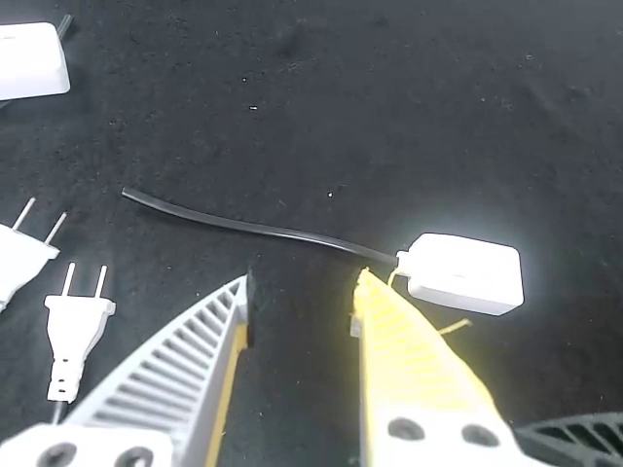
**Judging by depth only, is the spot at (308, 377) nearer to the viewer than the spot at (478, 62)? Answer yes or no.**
yes

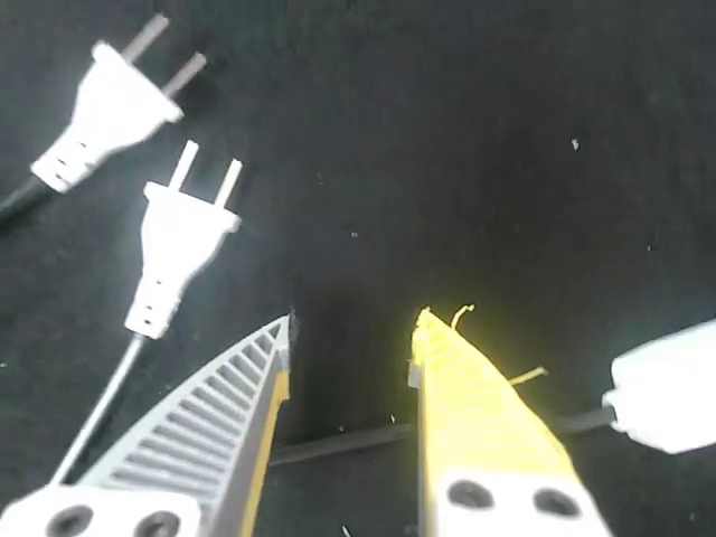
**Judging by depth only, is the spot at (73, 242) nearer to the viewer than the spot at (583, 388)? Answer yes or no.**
yes

